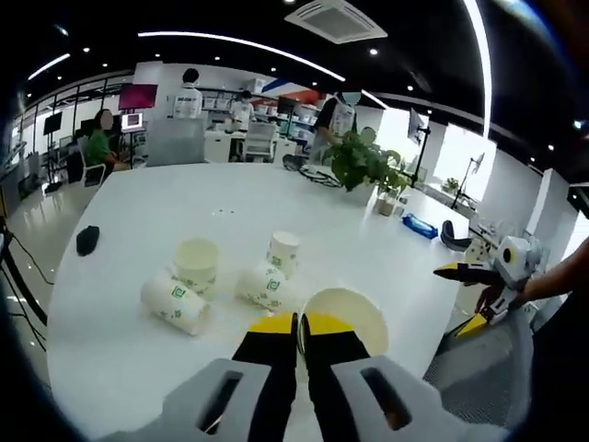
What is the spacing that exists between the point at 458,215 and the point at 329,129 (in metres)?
1.443

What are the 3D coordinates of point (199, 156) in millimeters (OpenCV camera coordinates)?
(-784, -505, 1327)

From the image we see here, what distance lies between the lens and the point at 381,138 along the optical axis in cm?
557.3

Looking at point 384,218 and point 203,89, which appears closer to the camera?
point 384,218

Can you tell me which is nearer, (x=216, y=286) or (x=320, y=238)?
(x=216, y=286)

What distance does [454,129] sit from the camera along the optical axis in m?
3.794

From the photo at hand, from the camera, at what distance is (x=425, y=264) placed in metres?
0.501

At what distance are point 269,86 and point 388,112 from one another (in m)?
3.995

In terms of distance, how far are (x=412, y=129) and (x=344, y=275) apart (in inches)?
82.02

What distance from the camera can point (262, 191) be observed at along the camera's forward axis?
74.5 cm

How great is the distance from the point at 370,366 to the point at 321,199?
2.522 ft

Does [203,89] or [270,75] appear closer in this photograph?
[203,89]

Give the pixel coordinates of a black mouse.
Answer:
(87, 240)

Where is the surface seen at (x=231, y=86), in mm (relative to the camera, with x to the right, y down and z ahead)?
(-1855, -3683, 4176)

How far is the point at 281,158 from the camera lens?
325.9 centimetres

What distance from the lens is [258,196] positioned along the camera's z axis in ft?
2.265

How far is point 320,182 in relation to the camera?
1.030 m

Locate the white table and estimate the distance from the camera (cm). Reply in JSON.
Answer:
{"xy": [184, 203], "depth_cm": 53.3}

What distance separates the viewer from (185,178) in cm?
72.5

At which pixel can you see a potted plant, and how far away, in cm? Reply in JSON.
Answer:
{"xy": [363, 160], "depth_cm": 72.1}
